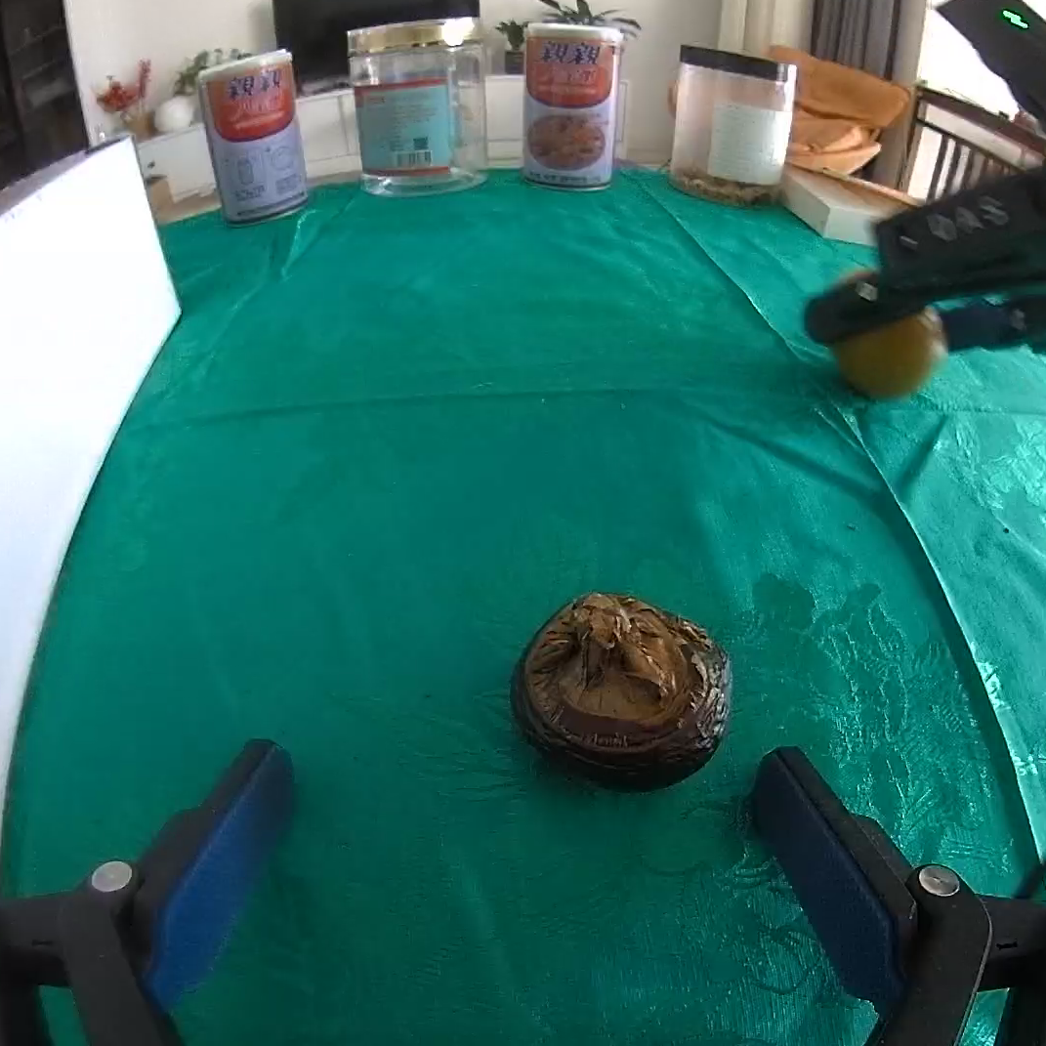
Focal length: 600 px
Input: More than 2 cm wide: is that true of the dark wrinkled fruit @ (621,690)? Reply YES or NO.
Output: YES
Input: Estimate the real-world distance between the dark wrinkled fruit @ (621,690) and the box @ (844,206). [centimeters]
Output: I'd say 39.4 cm.
